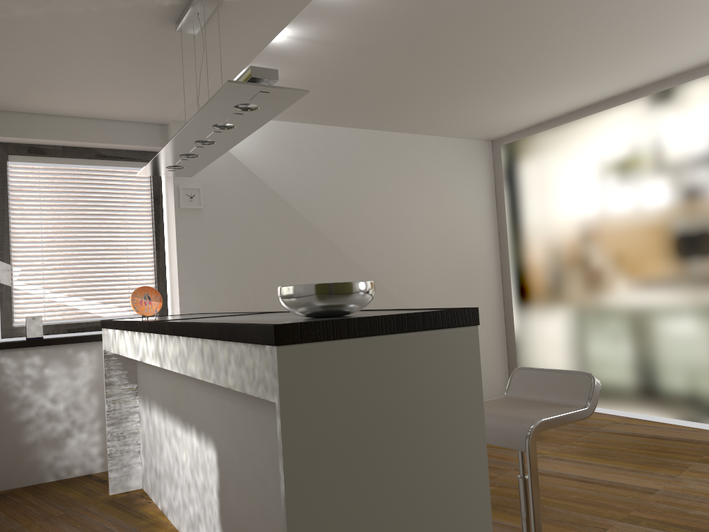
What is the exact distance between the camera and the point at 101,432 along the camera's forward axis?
4578 millimetres

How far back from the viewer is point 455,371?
70.4 inches

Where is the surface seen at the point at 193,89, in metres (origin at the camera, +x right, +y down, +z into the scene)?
(-1.10, -1.21, 4.21)

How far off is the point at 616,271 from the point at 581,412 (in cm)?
350

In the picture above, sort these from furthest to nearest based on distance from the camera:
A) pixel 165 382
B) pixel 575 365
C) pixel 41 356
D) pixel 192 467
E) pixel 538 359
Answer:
pixel 538 359 → pixel 575 365 → pixel 41 356 → pixel 165 382 → pixel 192 467

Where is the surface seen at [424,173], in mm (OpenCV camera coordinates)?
(702, -923, 6133)

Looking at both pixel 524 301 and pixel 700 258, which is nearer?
pixel 700 258

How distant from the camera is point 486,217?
6504 mm

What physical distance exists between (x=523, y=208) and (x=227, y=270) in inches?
121

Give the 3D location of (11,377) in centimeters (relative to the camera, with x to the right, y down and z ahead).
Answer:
(-241, 79, 431)

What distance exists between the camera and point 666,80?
489 cm

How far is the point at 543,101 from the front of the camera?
529cm

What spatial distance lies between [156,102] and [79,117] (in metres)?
0.69

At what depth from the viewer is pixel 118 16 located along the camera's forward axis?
3091 millimetres

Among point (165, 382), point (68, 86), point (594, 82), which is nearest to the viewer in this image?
point (165, 382)

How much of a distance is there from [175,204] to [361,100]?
5.57ft

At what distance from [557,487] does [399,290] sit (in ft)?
8.65

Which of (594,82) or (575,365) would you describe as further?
(575,365)

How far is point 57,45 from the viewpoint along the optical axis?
11.1ft

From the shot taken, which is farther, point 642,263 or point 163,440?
point 642,263

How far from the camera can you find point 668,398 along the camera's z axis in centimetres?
494

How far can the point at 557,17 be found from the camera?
3630 mm

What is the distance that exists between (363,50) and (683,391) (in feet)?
11.7
